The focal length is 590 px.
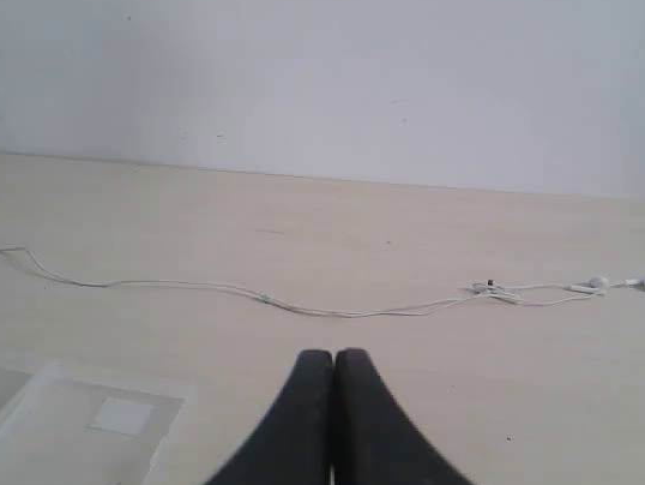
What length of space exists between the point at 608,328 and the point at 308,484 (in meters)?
0.465

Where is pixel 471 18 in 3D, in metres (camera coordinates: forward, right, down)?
(0.590, 0.150, -0.225)

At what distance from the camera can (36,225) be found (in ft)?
1.839

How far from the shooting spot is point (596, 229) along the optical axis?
0.627m

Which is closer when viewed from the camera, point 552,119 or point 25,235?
point 25,235

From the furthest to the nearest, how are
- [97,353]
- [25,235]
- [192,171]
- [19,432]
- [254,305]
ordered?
[192,171] > [25,235] > [254,305] > [97,353] > [19,432]

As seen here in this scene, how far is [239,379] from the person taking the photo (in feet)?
1.308

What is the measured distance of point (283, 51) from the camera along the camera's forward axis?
24.34 inches

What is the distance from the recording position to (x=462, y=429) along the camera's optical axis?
37.2 cm

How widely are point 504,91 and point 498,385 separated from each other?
350 mm

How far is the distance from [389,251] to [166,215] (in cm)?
22.6

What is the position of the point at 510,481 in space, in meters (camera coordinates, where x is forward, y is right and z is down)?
(0.339, 0.106, 0.135)

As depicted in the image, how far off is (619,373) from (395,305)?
16.9 cm

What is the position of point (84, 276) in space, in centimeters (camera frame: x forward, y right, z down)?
(49.1, -19.5, 2.8)

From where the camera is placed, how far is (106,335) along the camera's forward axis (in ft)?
1.384

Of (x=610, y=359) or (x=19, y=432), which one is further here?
(x=610, y=359)

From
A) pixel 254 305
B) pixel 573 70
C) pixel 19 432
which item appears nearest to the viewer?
pixel 19 432

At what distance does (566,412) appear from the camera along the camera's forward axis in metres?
0.390

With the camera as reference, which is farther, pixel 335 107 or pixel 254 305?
pixel 335 107

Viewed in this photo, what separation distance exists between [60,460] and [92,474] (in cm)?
2.1

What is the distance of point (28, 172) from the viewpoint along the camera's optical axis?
659 millimetres

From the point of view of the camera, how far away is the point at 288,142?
0.676 m

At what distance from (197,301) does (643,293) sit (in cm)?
38.5
